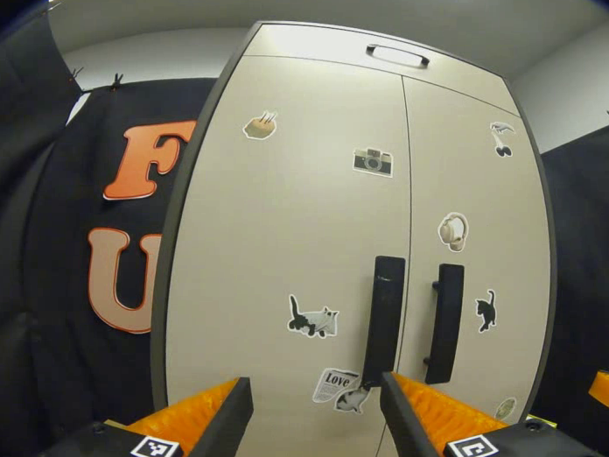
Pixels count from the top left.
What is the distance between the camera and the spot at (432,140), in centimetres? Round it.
Its depth is about 34 cm.

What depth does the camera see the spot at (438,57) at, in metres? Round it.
I'd say 0.39 m.

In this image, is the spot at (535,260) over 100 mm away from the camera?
yes

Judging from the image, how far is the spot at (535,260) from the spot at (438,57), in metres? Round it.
0.44 m or so.

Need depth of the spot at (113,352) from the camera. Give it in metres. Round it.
About 0.62 m from the camera.

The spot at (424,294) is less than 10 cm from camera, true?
no

